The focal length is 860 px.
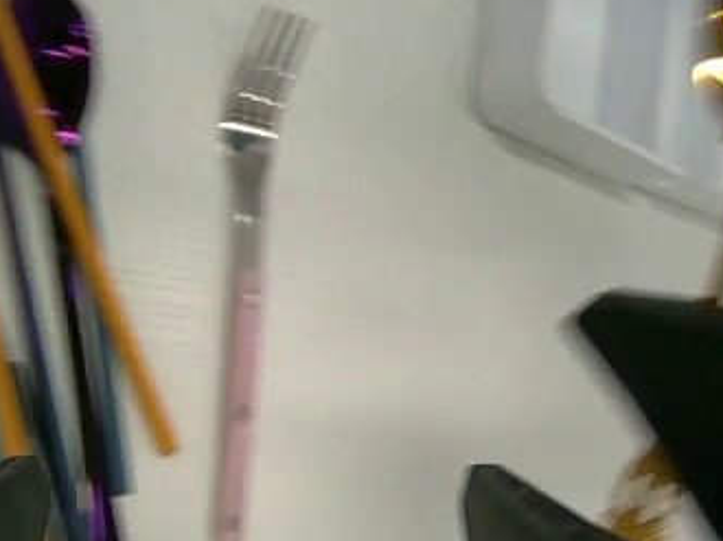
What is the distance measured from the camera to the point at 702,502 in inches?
8.25

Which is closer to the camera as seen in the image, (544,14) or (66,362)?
(66,362)

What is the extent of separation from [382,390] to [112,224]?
15.2 cm

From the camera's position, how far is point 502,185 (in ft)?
1.498

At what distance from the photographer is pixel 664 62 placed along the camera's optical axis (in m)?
0.554

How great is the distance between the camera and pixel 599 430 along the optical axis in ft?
1.686

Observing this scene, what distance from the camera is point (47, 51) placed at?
27.2 centimetres

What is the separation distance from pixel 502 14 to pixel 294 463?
23.8cm

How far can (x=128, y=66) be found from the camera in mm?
316

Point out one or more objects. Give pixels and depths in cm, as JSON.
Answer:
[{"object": "pink-handled fork", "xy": [237, 390], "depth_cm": 33.6}]

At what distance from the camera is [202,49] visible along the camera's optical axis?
0.338 meters

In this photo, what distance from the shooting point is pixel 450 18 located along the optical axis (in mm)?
431

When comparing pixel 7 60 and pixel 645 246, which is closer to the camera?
pixel 7 60

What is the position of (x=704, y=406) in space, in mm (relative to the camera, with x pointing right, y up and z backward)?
(81, -33, -208)

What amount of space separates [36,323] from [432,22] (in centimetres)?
23.9

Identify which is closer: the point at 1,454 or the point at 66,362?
the point at 1,454

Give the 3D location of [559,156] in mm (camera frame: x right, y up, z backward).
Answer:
(106, 60, -482)
